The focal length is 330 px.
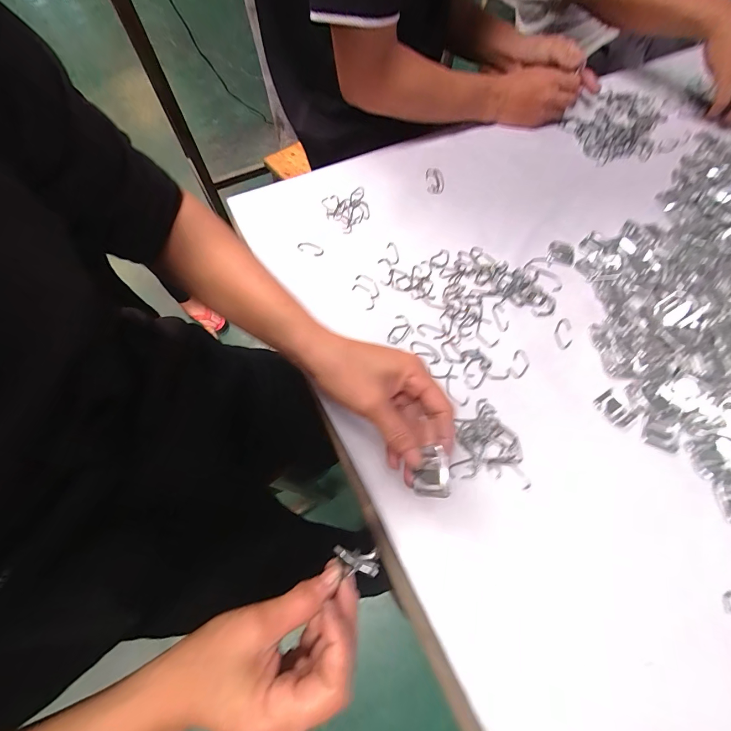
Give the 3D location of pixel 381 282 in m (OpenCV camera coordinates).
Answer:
(0.019, -0.101, 0.399)

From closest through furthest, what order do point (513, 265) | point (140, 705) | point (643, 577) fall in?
point (140, 705) → point (643, 577) → point (513, 265)

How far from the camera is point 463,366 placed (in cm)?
35.6

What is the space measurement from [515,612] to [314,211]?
49.9 cm

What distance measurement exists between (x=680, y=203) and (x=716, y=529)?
415mm

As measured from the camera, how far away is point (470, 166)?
0.495 metres

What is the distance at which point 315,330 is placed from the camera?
9.87 inches

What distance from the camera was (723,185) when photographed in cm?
43.7

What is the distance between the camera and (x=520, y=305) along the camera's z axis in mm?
389

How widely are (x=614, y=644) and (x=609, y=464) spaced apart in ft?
0.453

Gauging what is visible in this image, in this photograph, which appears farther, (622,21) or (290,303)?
(622,21)

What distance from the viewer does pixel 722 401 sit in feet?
1.030

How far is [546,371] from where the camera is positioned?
35.1cm

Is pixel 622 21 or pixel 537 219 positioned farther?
pixel 622 21

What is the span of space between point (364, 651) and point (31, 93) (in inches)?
45.65

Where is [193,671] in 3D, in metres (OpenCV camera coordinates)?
(-0.094, 0.168, 0.181)

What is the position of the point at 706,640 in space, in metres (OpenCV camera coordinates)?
(0.260, 0.209, 0.251)

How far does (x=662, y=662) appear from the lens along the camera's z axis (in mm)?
246

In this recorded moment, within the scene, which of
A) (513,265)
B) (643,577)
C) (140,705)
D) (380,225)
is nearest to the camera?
(140,705)

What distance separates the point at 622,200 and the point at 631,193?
0.025 m

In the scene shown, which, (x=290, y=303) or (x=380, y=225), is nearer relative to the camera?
(x=290, y=303)

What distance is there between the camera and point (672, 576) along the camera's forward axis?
270 mm

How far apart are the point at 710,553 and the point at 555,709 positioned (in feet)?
0.591
